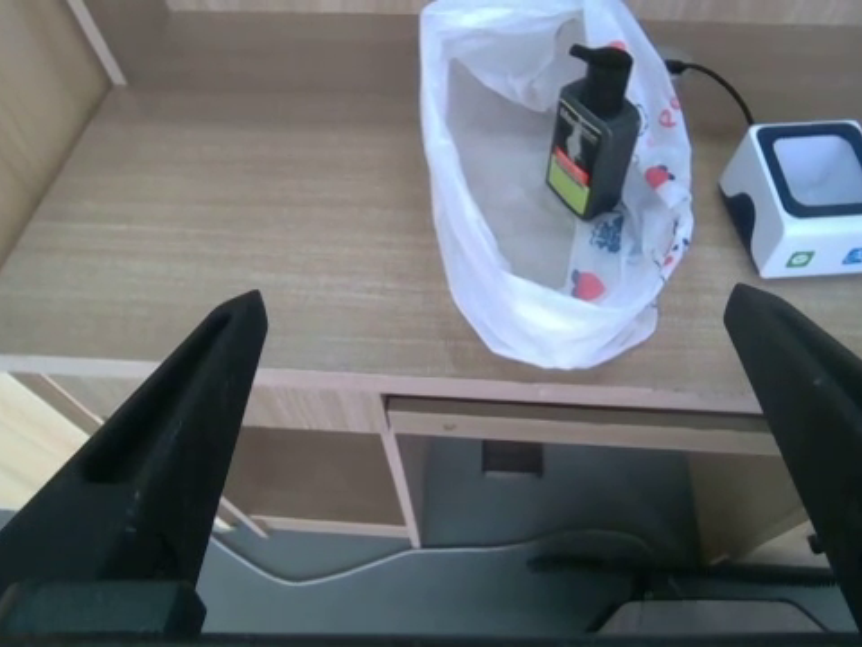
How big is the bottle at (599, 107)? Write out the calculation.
Physical span ≈ 12.9 cm
Endpoints: (582, 217), (609, 47)
Span in pixels = √((609 - 582)² + (217 - 47)²) = 172 px
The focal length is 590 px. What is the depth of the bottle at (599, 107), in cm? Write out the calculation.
Depth = focal length × physical span / span in pixels = 590 × 12.9 / 172 = 44.2 cm
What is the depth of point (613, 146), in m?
0.426
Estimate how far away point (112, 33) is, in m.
0.565
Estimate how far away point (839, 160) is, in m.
0.445
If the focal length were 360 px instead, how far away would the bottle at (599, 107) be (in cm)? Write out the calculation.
Depth = focal length × physical span / span in pixels = 360 × 12.9 / 172 = 27.0 cm
